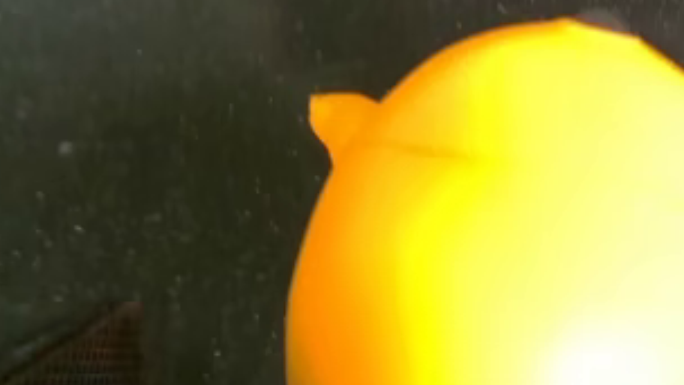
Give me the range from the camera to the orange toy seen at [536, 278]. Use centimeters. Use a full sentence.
The distance between the lens and the orange toy seen at [536, 278] is 7.2 cm.
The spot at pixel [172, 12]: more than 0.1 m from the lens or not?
yes
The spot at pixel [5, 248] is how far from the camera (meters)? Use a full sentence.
From the viewpoint of this photo, the spot at pixel [5, 248] is 0.233 m away.
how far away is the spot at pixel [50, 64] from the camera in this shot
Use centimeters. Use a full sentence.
The range from the camera to the spot at pixel [50, 64] is 24.2 cm.
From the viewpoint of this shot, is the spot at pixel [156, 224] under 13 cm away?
no
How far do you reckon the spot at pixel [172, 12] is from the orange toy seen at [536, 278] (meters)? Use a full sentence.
A straight line from the spot at pixel [172, 12] to the orange toy seen at [536, 278] would be 0.191 m long.
